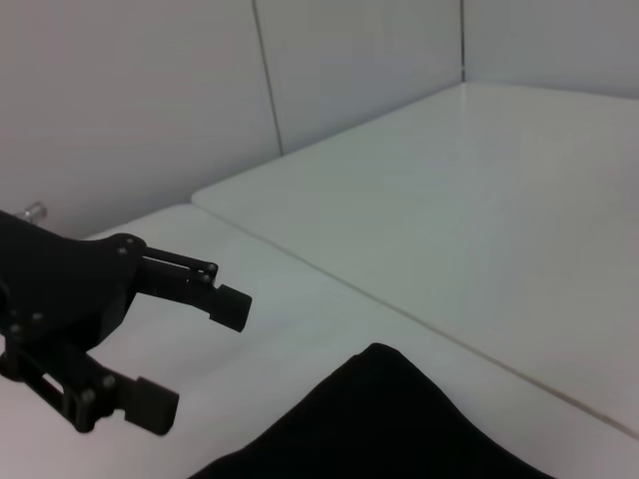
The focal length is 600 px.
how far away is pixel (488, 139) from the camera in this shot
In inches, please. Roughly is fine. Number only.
34
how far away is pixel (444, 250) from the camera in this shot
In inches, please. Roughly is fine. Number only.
24
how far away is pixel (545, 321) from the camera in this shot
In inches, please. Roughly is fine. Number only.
19
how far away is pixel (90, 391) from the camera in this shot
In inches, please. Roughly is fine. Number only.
10
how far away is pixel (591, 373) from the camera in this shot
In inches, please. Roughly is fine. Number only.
17
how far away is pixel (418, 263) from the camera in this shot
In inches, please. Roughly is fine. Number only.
23
